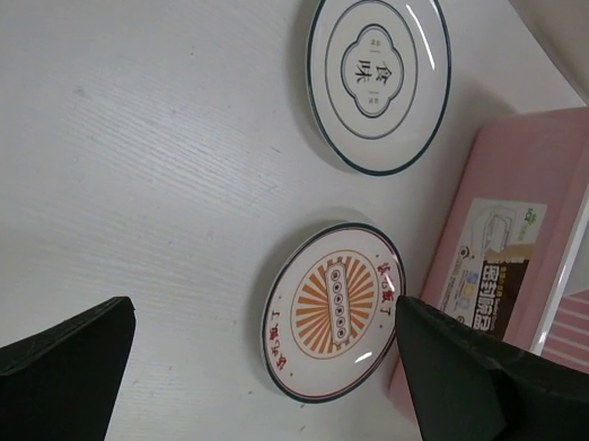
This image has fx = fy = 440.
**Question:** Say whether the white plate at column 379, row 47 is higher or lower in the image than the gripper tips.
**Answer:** higher

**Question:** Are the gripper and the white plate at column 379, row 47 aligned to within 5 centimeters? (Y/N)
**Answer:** N

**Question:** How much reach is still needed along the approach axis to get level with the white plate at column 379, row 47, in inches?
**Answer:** 12.2

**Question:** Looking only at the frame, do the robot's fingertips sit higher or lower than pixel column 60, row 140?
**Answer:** lower

